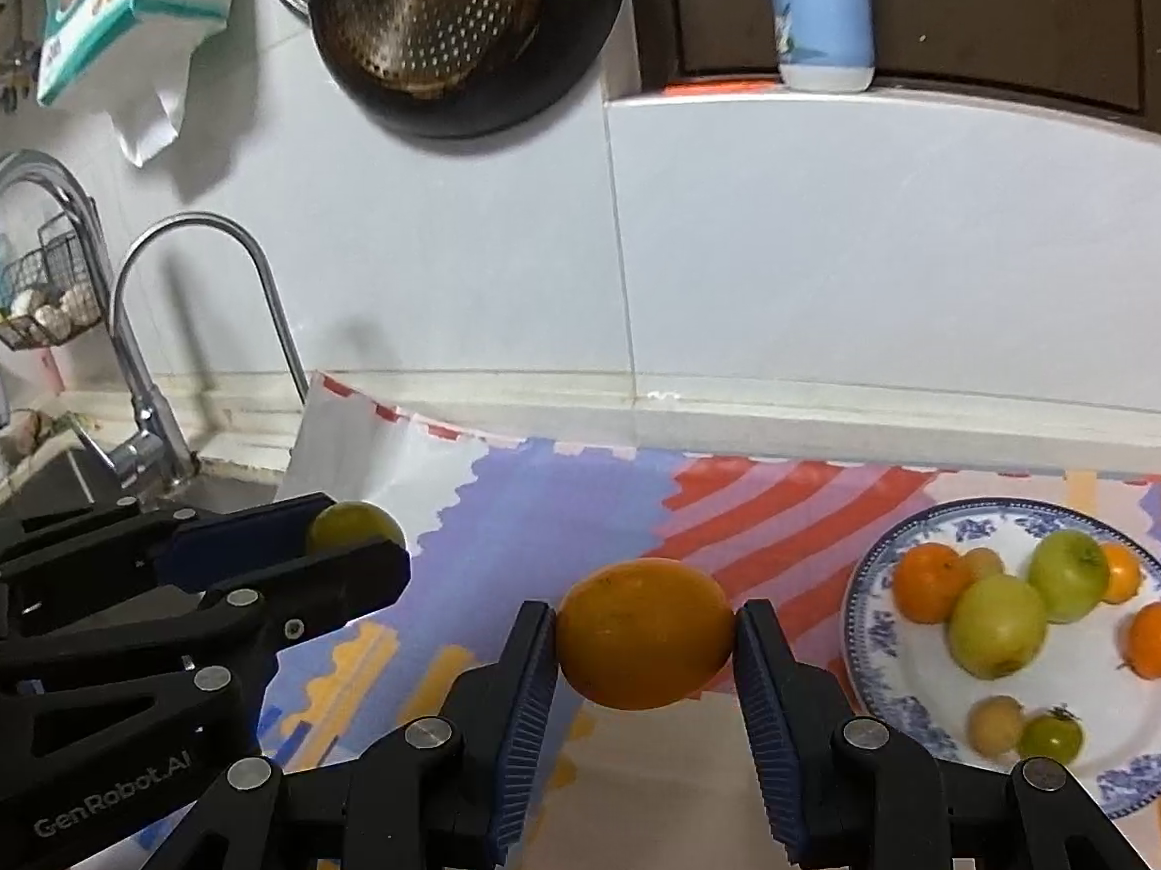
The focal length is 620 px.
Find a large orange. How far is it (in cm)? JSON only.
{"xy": [644, 633], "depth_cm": 10.7}
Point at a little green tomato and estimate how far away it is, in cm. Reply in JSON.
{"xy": [1050, 736], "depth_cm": 19.7}
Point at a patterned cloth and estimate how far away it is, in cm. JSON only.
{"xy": [535, 503], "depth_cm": 41.3}
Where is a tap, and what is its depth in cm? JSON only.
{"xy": [151, 420], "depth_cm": 47.6}
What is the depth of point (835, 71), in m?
0.29
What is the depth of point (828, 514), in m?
0.37
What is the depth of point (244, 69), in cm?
35.4
